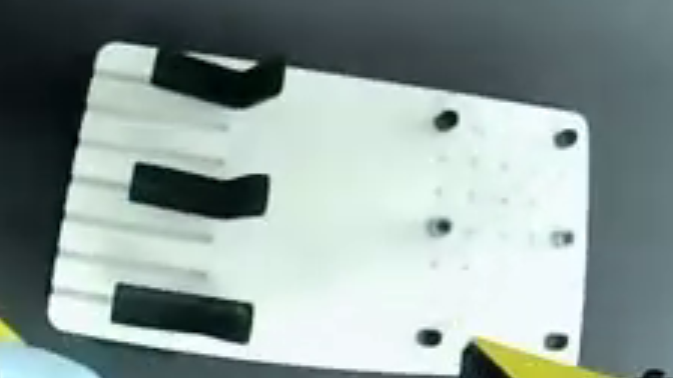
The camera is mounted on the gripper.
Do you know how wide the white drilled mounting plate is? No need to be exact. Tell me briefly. The white drilled mounting plate is roughly 0.16 metres across.
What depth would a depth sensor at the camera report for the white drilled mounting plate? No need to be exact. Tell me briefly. The white drilled mounting plate is at a depth of 0.33 metres.
